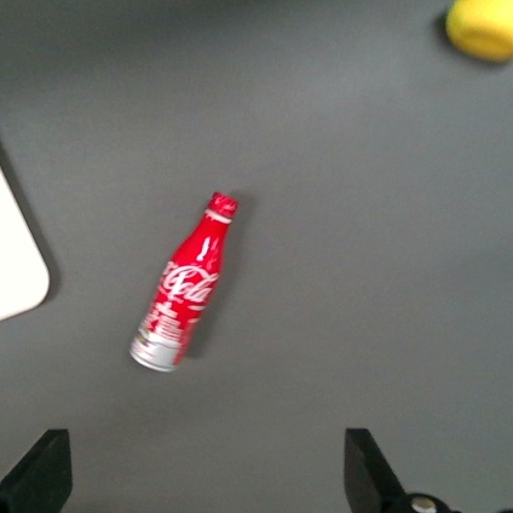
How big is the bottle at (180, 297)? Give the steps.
True size ~ 18.7 cm
Endpoints: (149, 367), (227, 195)
Size in pixels = sqrt((227 - 149)**2 + (367 - 195)**2) = 189 px
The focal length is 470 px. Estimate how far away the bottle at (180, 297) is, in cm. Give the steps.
Depth = focal length * true size / size in pixels = 470 * 18.7 / 189 = 46.5 cm
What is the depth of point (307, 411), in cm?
52.4
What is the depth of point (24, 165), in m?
0.471
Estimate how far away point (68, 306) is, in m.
0.501
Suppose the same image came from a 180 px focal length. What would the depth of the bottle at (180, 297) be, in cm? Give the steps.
Depth = focal length * true size / size in pixels = 180 * 18.7 / 189 = 17.8 cm
